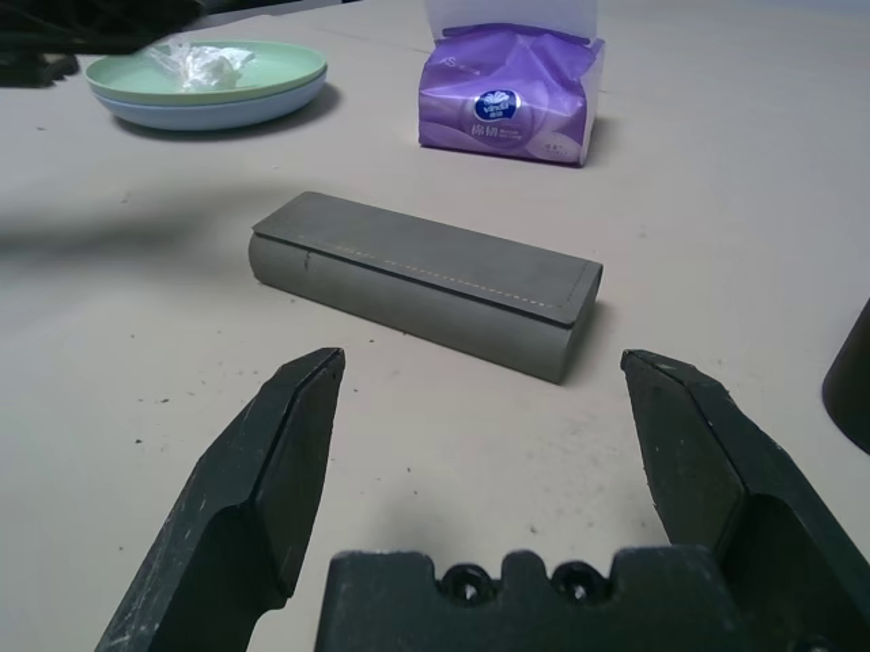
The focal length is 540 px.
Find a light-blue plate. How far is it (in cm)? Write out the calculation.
Location: (163, 117)
Edge pixels: (115, 115), (314, 97)
Size in pixels = √((314 - 115)² + (115 - 97)²) = 200 px
Actual size ≈ 14.7 cm
Depth = focal length · actual size / size in pixels = 540 · 14.7 / 200 = 39.7 cm
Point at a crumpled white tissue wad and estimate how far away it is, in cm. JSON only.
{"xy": [200, 61], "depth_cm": 39.9}
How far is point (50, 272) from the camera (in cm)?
25.4
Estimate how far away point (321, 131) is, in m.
0.41
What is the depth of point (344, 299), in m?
0.23
